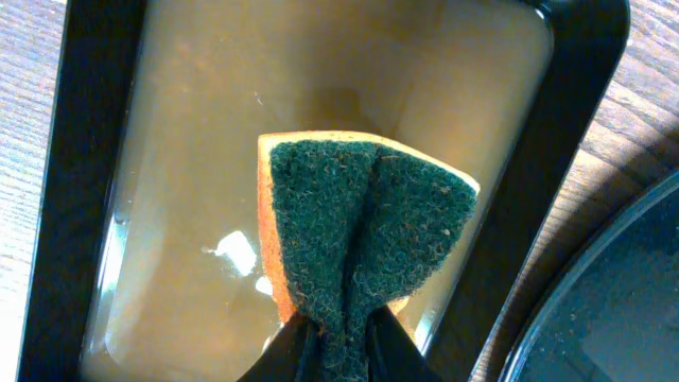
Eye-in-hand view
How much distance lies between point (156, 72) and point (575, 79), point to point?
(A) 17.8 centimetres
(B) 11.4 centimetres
A
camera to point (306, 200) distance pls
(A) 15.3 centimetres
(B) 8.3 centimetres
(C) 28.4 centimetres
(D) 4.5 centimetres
B
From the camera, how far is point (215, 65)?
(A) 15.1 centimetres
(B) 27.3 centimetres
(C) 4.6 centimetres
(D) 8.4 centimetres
A
